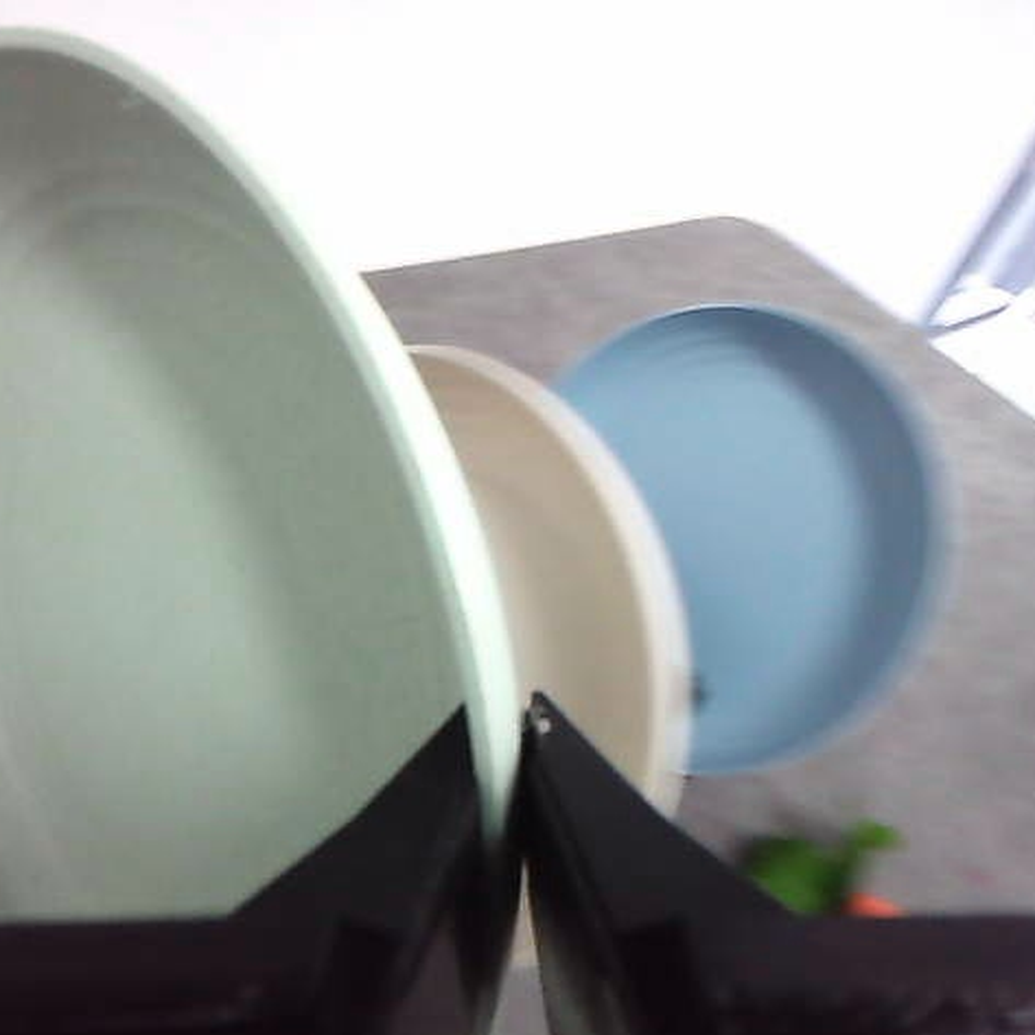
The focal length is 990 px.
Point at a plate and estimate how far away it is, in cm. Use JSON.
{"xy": [780, 460], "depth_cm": 43.3}
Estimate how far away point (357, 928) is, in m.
0.06
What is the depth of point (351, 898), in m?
0.08
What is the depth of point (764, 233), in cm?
97.5
